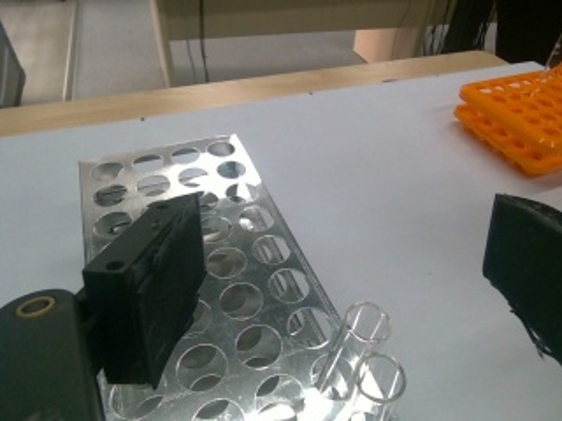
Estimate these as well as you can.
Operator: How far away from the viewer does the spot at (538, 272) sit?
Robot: around 7.6 cm
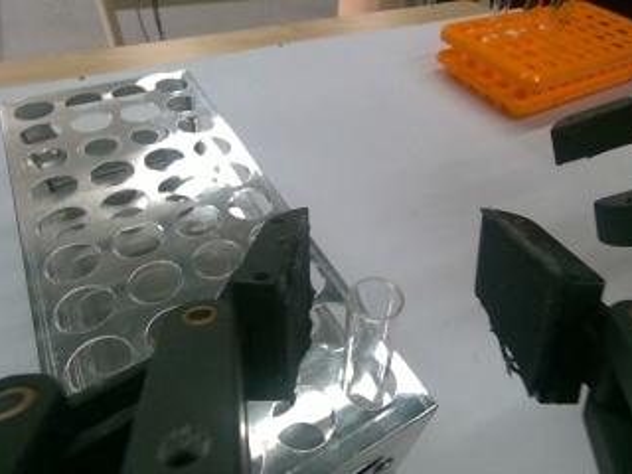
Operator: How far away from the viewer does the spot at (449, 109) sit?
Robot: around 40.1 cm
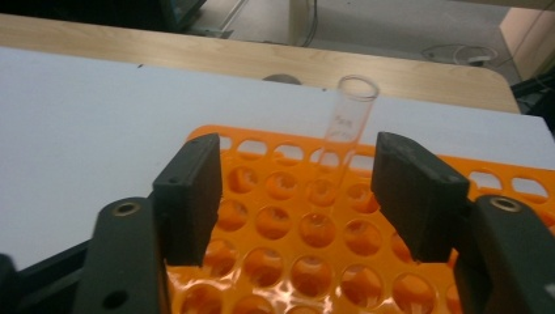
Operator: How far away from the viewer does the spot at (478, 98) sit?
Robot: around 30.2 cm
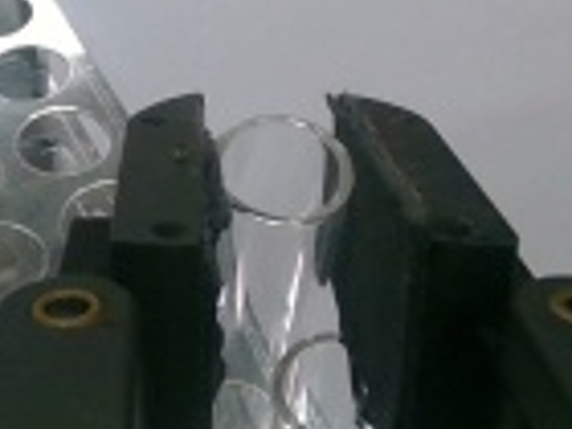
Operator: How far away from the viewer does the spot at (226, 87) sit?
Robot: around 29.8 cm
